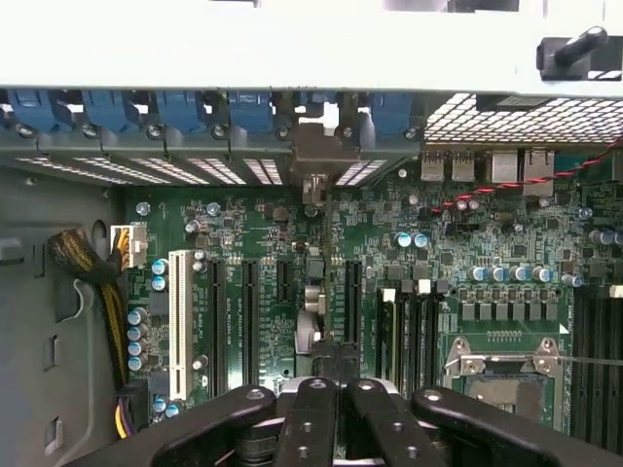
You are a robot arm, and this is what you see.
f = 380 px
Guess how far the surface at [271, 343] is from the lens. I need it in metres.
~0.232 metres
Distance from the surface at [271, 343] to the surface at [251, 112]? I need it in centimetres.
~15.8 centimetres
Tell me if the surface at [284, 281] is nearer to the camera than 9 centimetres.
No
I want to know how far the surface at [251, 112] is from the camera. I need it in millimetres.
~111 millimetres
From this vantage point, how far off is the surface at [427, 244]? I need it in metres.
~0.234 metres
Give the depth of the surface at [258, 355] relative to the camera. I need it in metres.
~0.231 metres
